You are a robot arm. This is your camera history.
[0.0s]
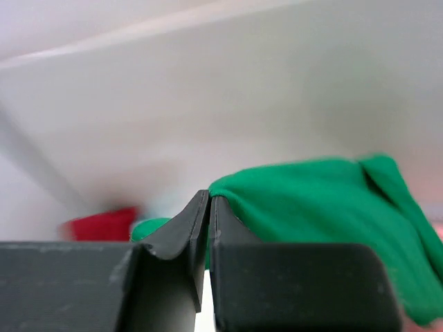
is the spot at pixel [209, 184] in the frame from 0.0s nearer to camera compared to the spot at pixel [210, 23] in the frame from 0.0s no
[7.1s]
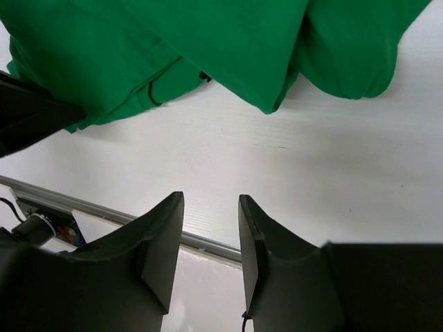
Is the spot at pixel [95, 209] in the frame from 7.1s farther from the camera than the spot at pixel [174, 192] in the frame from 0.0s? no
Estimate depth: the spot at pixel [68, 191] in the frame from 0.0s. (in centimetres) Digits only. 80.8
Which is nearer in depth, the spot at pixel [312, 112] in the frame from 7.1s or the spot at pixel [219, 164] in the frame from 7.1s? spot at pixel [312, 112] in the frame from 7.1s
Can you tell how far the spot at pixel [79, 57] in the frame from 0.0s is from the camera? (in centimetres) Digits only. 47.1
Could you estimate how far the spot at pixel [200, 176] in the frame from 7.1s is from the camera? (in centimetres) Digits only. 32.3
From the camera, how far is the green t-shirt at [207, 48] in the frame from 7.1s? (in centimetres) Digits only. 16.2
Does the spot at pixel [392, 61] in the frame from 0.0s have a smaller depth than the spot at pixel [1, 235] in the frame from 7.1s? yes
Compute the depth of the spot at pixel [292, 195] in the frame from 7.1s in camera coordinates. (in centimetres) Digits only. 27.8
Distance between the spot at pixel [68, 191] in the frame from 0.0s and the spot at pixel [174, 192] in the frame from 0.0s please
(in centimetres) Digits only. 35.9
